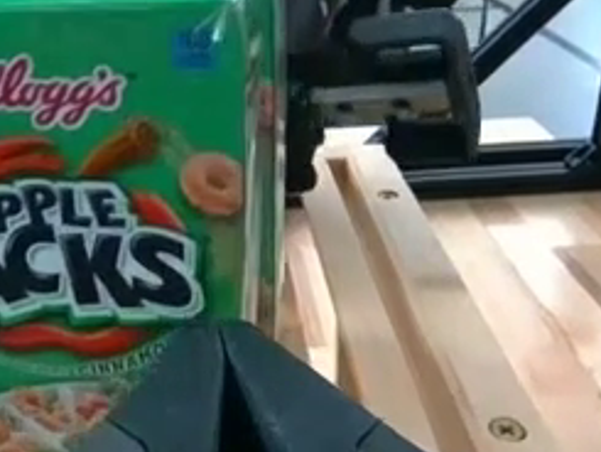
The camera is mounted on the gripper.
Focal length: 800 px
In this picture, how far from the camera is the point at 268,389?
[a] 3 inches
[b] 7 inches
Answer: a
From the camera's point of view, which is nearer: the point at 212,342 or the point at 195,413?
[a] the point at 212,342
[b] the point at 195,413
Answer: b
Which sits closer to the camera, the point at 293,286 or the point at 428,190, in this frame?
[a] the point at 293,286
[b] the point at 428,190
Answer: a
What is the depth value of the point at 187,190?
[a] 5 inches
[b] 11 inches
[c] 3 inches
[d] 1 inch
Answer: a
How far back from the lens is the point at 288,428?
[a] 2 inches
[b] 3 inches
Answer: b
